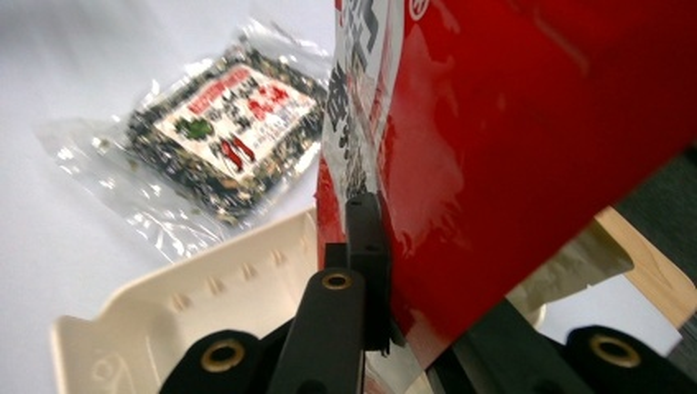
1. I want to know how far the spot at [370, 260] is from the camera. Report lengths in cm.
About 8 cm
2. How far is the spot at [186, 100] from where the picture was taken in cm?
About 34 cm
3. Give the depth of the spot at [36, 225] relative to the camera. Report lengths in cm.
About 28 cm
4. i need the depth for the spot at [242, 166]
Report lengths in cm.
About 32 cm
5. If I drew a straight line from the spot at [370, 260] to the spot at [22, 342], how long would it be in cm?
About 29 cm
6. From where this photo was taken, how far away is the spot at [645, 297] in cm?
About 31 cm
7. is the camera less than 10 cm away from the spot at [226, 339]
Yes
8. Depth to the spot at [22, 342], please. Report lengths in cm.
About 24 cm
